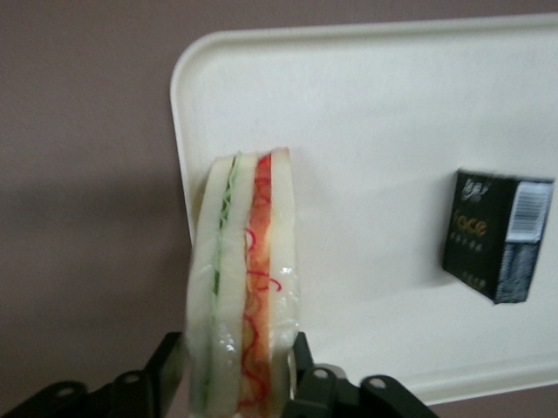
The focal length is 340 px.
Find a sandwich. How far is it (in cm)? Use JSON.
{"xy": [244, 287], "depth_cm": 13.8}
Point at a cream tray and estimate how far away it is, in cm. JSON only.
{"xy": [375, 104], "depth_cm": 21.5}
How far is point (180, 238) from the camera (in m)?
0.220
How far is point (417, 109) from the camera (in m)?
0.219
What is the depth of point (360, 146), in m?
0.219
